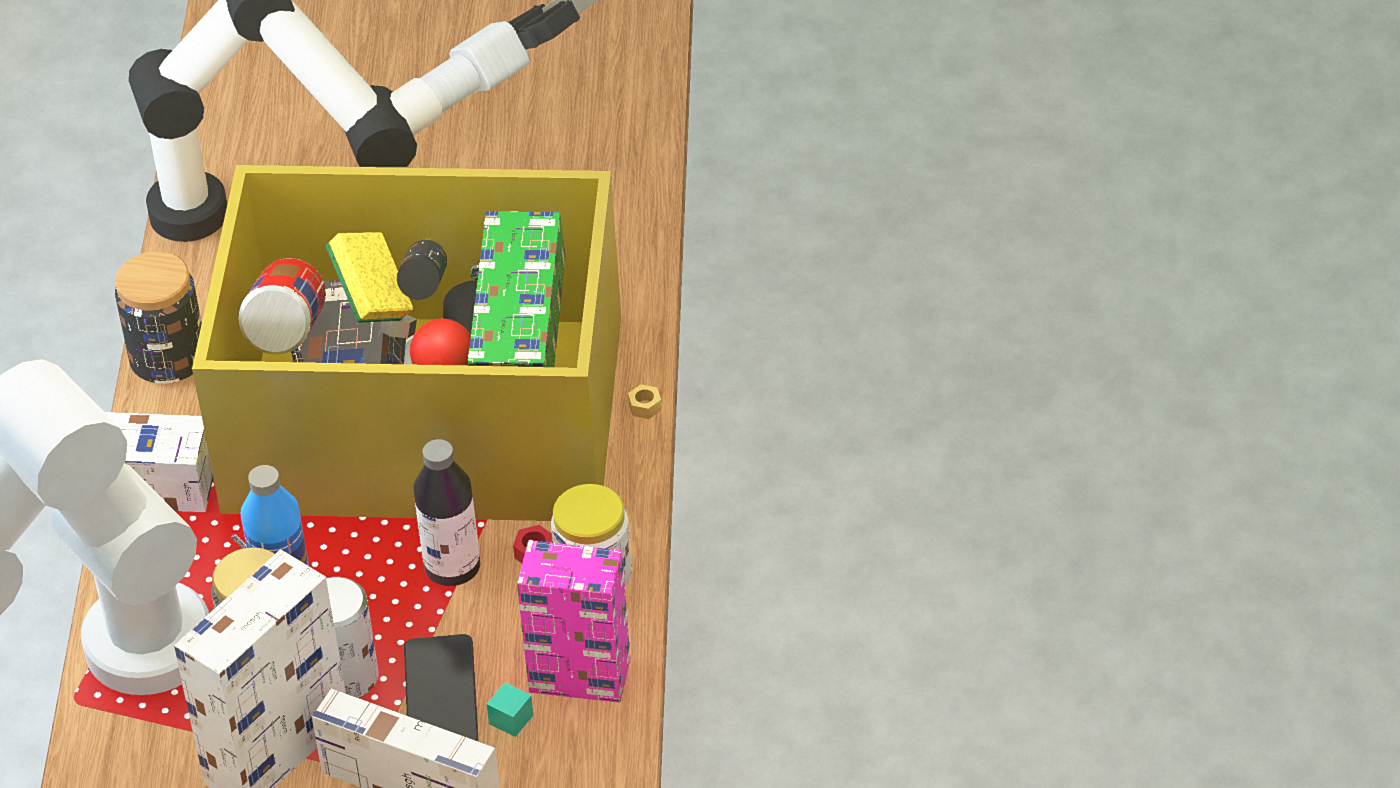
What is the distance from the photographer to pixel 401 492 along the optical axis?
379.0cm

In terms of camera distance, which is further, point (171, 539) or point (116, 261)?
point (116, 261)

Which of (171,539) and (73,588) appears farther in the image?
(73,588)

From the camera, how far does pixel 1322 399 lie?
4748 mm

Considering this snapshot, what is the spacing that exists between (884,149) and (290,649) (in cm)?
183.8

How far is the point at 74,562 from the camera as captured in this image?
4.630 meters

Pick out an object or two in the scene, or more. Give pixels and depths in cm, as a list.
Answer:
- phone (442, 683): 365.4 cm
- jar (158, 316): 388.4 cm

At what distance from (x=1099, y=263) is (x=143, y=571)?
5.883 feet

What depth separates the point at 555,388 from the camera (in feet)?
12.011

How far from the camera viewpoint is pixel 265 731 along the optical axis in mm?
3518

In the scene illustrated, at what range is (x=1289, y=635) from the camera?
447.9 centimetres

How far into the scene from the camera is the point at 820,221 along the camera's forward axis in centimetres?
501.0

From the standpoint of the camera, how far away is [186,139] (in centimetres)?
403.3

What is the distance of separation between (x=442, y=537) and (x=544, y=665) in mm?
182

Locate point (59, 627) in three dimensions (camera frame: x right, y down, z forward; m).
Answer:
(-0.800, 0.292, 4.557)

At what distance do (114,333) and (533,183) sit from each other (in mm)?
1227

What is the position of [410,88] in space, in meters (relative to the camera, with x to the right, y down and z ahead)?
(-0.315, -0.333, 3.973)

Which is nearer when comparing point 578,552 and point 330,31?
point 578,552
